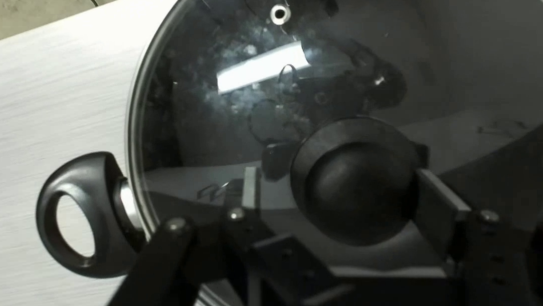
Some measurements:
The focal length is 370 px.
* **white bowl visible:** No.
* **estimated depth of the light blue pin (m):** Light blue pin not visible.
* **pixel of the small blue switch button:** Not found.
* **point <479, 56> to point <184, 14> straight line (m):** 0.146
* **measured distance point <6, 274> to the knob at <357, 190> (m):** 0.409
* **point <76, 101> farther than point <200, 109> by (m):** 0.125
